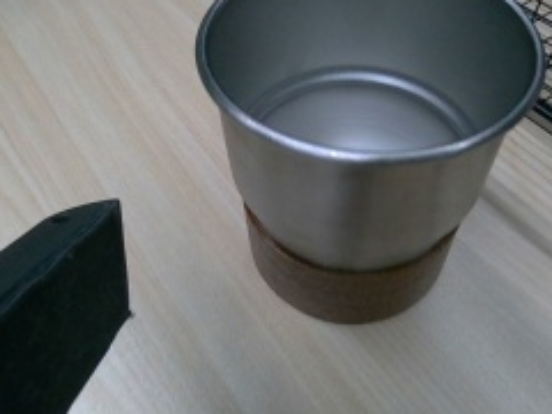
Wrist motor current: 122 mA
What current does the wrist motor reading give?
The wrist motor current reads 122 mA.
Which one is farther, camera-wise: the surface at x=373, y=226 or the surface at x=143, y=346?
The surface at x=143, y=346
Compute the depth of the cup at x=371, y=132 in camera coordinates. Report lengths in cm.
15.0 cm
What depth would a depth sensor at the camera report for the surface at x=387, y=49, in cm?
15.1 cm
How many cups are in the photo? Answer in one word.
One
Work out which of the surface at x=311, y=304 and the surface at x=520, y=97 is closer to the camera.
The surface at x=520, y=97
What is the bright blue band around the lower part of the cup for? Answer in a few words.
The band is brown, not blue.
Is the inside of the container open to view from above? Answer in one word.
Yes
